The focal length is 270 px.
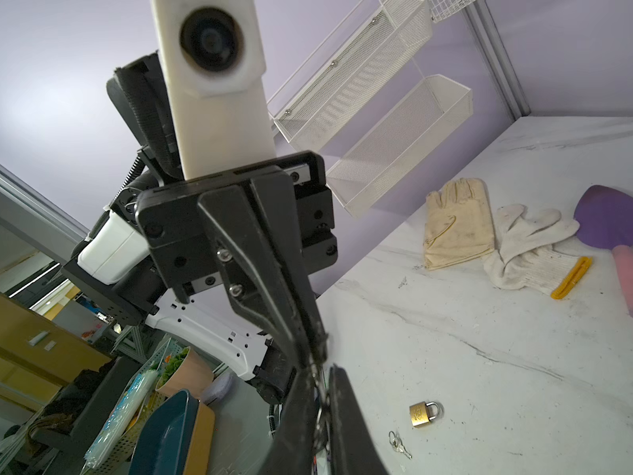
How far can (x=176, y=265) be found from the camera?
0.147 metres

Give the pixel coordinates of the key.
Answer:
(322, 396)

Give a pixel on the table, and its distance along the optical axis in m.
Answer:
[520, 371], 0.333 m

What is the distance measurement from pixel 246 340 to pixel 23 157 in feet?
2.126

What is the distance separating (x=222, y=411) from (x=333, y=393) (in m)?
0.790

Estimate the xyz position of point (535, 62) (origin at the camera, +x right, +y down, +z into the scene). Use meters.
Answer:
(0.476, -0.355, 0.563)

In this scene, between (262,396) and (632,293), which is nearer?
(632,293)

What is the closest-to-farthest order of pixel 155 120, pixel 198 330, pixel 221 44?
pixel 221 44 < pixel 155 120 < pixel 198 330

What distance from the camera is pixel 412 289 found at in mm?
539

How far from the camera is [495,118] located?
0.677 metres

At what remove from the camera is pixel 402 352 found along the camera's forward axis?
0.465 m

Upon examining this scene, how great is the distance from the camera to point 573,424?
27.5 centimetres

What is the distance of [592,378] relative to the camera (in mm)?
284

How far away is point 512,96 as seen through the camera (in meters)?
0.653

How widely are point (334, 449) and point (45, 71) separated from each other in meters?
0.826

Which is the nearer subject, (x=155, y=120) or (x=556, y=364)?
(x=155, y=120)

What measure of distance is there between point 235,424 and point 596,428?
0.660 meters

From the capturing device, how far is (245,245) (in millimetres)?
107

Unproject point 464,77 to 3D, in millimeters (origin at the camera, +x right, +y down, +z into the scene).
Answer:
(362, -366, 636)
